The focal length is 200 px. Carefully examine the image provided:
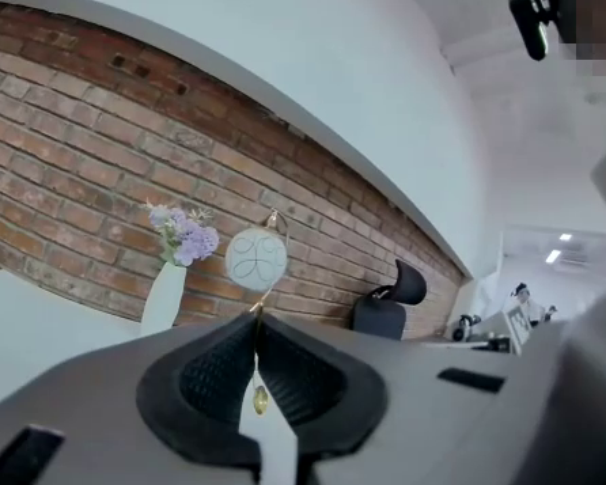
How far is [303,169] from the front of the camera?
661 millimetres

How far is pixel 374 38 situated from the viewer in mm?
599

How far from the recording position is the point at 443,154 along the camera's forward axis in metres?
1.059

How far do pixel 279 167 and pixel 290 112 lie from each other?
173mm

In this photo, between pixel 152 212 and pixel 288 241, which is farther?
pixel 288 241

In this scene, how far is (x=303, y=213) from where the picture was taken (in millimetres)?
694

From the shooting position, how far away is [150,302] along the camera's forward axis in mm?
367

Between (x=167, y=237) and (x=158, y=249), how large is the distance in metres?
0.136

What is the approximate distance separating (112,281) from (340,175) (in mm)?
815

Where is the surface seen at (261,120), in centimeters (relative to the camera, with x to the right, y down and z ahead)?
(-11.3, -36.7, 53.9)

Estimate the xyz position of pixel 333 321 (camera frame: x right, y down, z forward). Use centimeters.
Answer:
(13.8, 34.2, 90.0)

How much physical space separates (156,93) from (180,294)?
0.517m

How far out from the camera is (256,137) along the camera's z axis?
54.1 centimetres

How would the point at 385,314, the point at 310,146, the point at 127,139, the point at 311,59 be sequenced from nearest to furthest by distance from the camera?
the point at 127,139, the point at 311,59, the point at 310,146, the point at 385,314

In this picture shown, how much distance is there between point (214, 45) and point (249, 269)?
496 mm

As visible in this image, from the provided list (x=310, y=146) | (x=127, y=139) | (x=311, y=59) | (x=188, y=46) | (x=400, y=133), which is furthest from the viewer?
(x=400, y=133)

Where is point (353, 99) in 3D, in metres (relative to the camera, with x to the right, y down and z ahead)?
(0.179, -0.438, 0.561)

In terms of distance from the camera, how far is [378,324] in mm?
906

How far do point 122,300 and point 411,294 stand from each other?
105.5 centimetres

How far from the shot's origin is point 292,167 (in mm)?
635

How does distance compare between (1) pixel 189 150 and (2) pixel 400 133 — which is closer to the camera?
(1) pixel 189 150

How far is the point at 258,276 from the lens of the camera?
0.394 m

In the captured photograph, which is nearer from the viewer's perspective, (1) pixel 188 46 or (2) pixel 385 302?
(1) pixel 188 46
